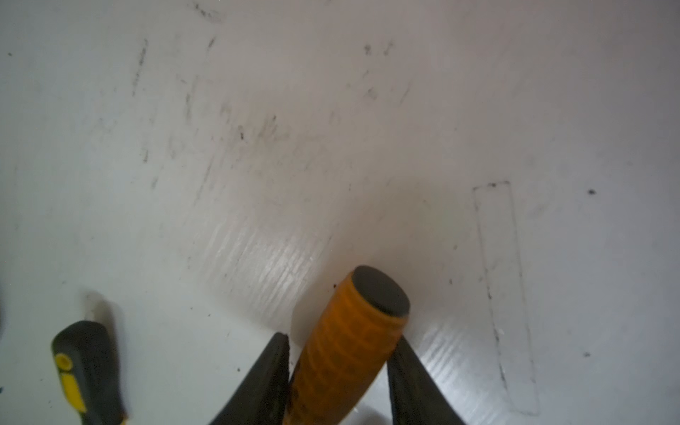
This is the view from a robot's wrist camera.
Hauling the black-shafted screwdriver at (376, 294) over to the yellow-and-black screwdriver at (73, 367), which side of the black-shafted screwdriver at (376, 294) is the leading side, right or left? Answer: left
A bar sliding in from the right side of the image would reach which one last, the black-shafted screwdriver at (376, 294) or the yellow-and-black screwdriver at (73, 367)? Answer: the yellow-and-black screwdriver
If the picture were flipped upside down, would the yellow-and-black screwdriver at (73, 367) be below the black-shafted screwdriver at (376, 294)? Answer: no
